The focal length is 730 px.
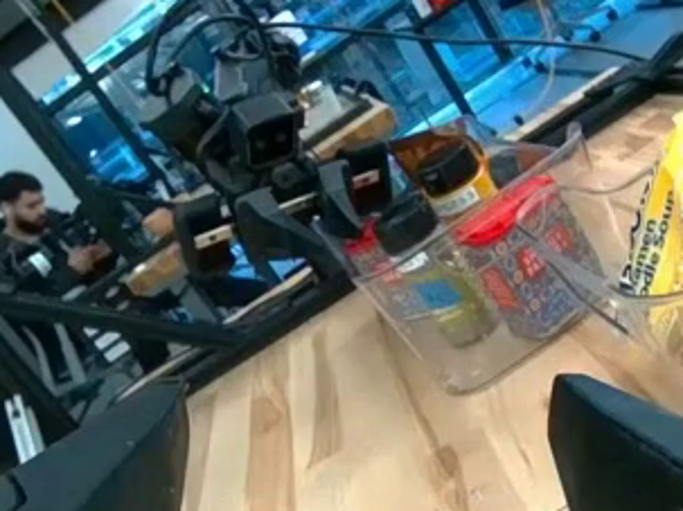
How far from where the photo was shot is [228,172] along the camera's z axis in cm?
59.0

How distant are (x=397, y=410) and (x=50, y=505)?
1.478 ft

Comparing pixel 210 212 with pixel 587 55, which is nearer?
pixel 210 212

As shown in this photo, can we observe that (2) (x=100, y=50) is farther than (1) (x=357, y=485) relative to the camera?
Yes

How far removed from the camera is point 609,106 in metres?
0.754

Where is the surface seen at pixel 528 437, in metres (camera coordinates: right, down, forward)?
(0.102, 0.100, 0.400)

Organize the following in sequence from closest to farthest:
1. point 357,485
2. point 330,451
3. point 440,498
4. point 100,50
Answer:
point 440,498 → point 357,485 → point 330,451 → point 100,50

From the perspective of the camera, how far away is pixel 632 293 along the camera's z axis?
36.6 centimetres

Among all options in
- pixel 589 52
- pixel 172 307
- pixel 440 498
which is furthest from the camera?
pixel 589 52

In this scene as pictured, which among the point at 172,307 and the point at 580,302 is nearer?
the point at 580,302

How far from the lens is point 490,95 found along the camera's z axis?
4477 millimetres

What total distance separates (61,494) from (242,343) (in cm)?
72.0

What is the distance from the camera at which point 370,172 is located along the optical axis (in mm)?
609

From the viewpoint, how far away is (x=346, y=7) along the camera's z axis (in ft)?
14.959

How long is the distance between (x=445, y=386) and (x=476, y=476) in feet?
0.306

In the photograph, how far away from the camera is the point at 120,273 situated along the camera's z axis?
6.224 ft

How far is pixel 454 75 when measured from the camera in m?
4.439

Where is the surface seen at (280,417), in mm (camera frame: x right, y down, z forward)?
(-51, 136, 609)

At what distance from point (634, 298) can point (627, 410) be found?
0.285 m

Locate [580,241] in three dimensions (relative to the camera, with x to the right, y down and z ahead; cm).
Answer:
(14.6, -0.8, 45.7)

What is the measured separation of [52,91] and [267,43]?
4572 millimetres

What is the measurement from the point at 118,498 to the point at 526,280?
40.1 centimetres

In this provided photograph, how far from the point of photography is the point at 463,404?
46.7 cm
